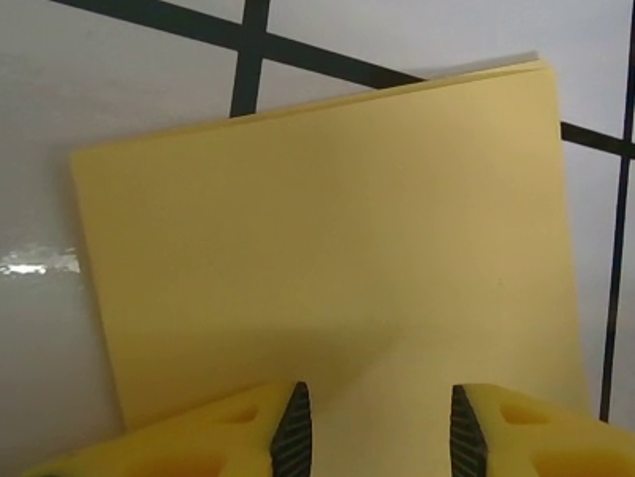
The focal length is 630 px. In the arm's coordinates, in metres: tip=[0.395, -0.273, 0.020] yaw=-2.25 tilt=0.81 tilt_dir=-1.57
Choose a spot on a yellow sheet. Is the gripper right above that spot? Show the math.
Yellow sheet: pixel (369, 249)
Going straight down, the gripper lands at: (341, 393)
Offset right in the image ≈ 0.006 m
Offset up in the image ≈ 0.023 m
Image right, in the arm's axes = (cos(yaw), sin(yaw)) = (cos(-2.25), sin(-2.25)) = (-0.628, -0.778)
Image up, in the arm's axes = (-sin(yaw), cos(yaw)) = (0.778, -0.628)
Move = offset right · image right + offset up · image up = 0.006 · (-0.628, -0.778) + 0.023 · (0.778, -0.628) = (0.014, -0.019) m
New position = tip + move = (0.395, -0.273) + (0.014, -0.019) = (0.409, -0.292) m
Distance to move = √(0.014² + (-0.019)²) = 0.024 m
Lined up (within 0.02 m)? 0.024 ≥ 0.02, so no
